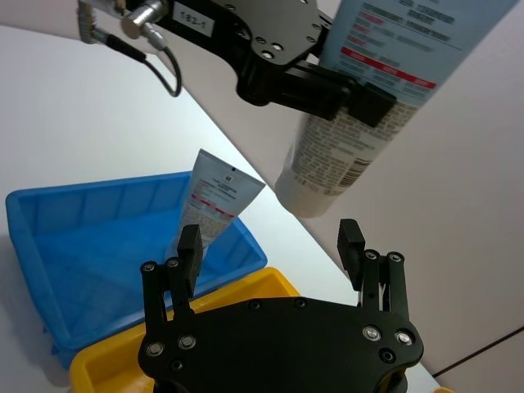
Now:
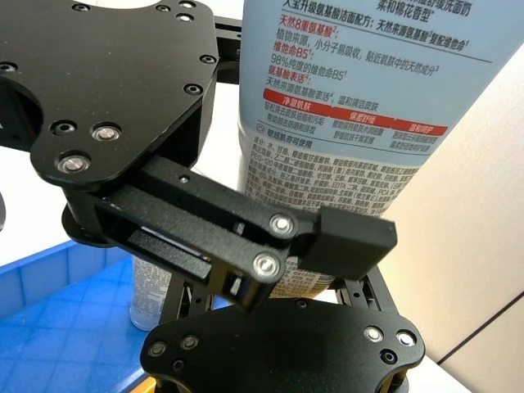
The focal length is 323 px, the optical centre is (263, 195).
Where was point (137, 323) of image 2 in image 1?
hidden
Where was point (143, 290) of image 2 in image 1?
hidden
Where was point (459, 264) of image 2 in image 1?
[478, 279]
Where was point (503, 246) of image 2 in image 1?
out of view
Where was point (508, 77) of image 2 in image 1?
out of view
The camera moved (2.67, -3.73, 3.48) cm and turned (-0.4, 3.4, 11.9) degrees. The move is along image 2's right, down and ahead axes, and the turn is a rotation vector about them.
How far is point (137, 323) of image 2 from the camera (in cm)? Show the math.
In image 1: hidden, so can't triangulate
Depth ≈ 35.9 cm
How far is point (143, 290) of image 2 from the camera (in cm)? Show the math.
In image 1: hidden, so can't triangulate
Depth ≈ 32.4 cm
